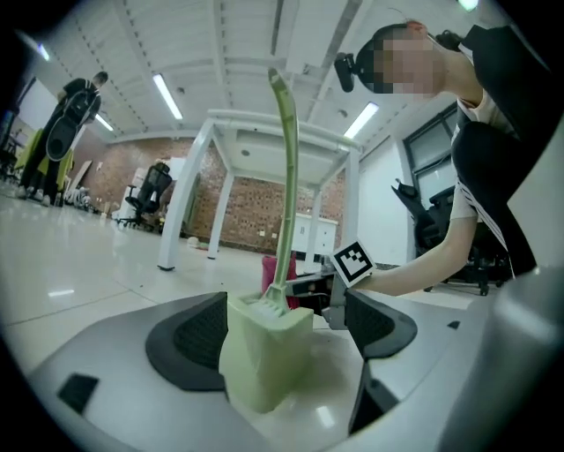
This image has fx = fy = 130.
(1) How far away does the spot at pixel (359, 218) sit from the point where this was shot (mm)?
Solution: 2993 mm
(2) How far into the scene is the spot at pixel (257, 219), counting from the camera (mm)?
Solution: 2664 mm
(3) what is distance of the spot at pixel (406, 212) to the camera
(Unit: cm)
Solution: 173.3 cm
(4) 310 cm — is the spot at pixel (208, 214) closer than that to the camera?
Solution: yes
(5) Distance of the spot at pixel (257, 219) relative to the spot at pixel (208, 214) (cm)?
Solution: 103.3 cm
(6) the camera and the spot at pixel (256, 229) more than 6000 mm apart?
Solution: no
